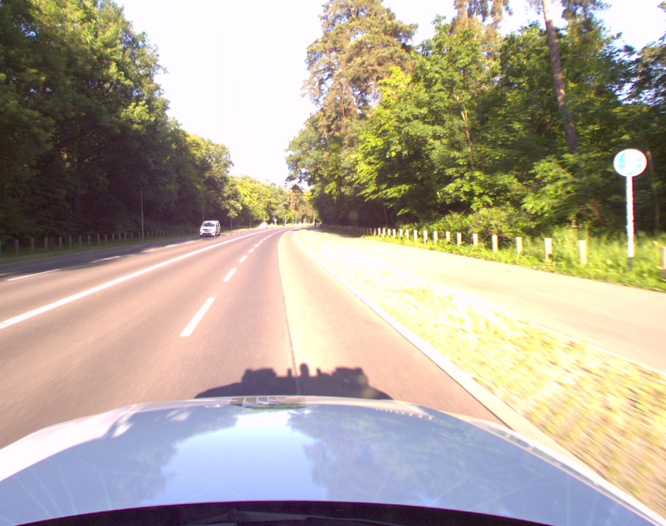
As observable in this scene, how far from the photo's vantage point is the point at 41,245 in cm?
2587

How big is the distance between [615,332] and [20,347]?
299 inches

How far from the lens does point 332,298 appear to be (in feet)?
30.5

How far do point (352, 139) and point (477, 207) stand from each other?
2380 cm

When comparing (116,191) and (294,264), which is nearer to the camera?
(294,264)

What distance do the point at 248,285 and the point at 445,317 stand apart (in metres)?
5.23

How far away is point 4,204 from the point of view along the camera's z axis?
24.6m

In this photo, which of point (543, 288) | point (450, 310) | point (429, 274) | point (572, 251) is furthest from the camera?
point (572, 251)

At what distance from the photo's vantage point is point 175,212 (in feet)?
222

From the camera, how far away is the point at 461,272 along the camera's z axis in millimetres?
13516

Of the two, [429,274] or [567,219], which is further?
[567,219]

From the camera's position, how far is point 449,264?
625 inches

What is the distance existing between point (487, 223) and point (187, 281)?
1332 centimetres

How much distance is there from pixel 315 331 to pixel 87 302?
479 cm

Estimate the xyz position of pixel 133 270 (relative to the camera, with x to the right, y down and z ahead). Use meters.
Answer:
(-6.48, 0.25, 14.00)

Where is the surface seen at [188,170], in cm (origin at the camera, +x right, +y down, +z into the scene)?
(-2192, -1366, 6526)

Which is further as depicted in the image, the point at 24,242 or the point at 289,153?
the point at 289,153

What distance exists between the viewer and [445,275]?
12975 millimetres

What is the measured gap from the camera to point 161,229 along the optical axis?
5561 cm

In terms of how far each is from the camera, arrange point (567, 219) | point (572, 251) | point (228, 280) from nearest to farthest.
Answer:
point (228, 280) < point (572, 251) < point (567, 219)

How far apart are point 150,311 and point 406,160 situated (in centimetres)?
2545

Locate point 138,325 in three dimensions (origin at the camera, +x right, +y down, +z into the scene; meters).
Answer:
(-2.94, 0.93, 6.60)

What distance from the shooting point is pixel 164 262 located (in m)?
16.8
